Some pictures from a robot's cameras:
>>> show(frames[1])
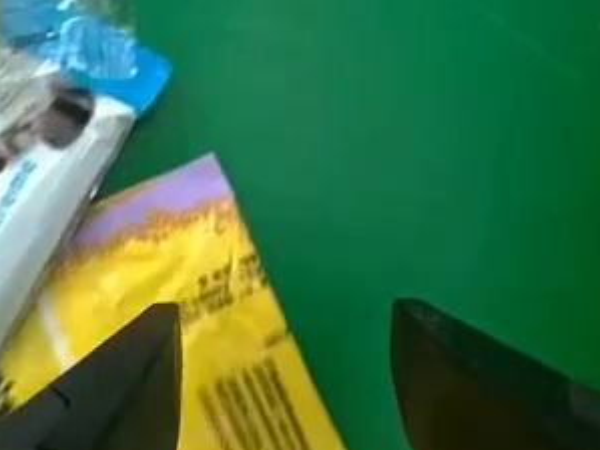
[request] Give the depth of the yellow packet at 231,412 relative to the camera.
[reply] Around 11.9 centimetres.
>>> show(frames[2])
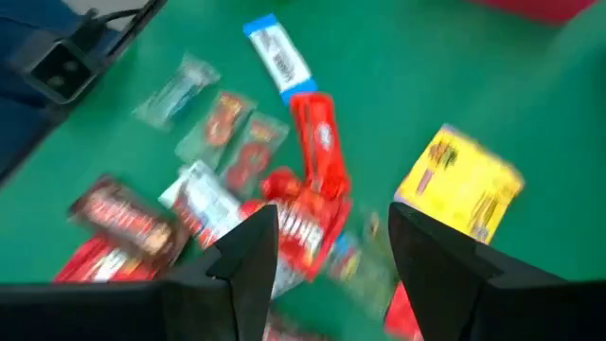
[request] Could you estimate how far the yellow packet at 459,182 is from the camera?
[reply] Around 24.6 centimetres.
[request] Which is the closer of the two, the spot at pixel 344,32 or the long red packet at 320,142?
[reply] The long red packet at 320,142.
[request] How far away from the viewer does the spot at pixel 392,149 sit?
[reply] Around 26.3 centimetres.
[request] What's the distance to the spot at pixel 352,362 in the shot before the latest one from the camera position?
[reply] Around 13.2 centimetres.
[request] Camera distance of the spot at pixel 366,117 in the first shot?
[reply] Around 13.3 centimetres.
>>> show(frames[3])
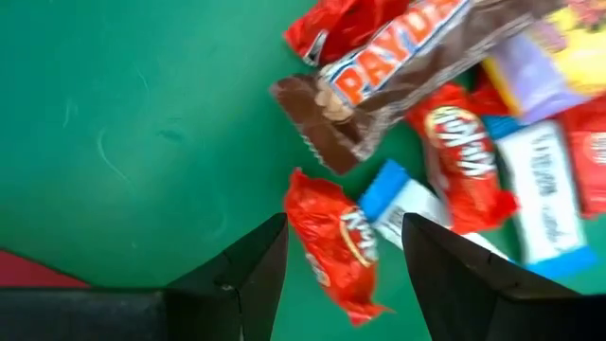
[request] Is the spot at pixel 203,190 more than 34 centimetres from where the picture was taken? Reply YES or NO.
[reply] NO.
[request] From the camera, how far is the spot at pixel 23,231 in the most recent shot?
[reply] Around 14.1 centimetres.
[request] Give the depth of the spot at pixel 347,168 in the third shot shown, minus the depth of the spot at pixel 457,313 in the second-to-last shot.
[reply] 5.4 centimetres.
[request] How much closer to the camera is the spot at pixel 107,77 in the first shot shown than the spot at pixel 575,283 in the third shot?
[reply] 5.7 centimetres.
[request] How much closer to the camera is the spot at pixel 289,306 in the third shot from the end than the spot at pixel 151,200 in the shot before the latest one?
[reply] 12.6 centimetres.
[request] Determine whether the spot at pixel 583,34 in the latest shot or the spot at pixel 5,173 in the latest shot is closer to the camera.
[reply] The spot at pixel 583,34 in the latest shot.
